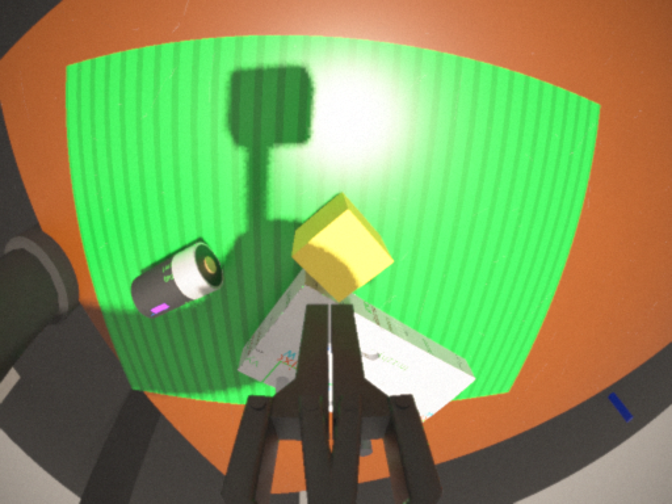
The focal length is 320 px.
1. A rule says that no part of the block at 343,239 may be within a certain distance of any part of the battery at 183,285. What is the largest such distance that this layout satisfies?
2.2 in
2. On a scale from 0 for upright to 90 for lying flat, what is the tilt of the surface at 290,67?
90°
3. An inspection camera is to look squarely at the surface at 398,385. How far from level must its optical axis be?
90°
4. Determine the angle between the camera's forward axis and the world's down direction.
25°
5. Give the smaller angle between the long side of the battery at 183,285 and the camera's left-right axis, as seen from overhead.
24°
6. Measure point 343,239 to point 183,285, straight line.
4.1 in
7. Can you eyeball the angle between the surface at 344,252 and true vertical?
90°
